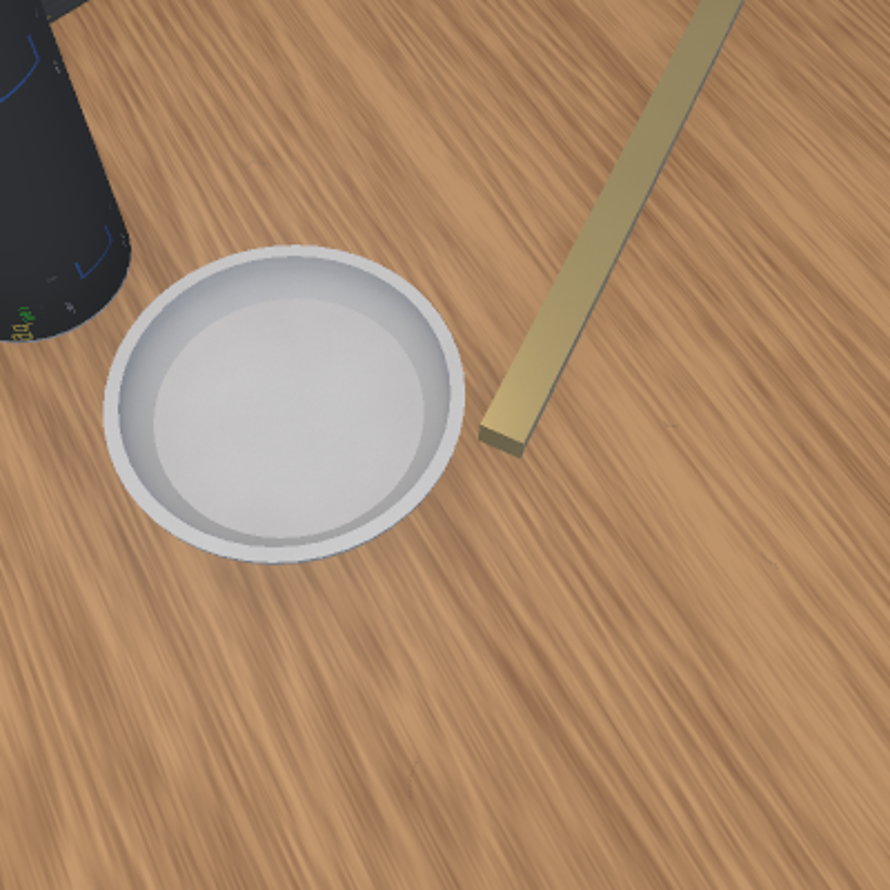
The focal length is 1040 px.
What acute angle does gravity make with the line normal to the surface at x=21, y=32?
About 90 degrees

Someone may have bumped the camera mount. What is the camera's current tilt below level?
About 64 degrees

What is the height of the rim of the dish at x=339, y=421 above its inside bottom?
About 0.01 m

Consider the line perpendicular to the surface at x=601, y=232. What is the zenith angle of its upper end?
About 0 degrees

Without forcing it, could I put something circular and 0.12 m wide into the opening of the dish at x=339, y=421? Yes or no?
No

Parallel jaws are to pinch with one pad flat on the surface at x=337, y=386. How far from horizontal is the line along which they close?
About 90 degrees

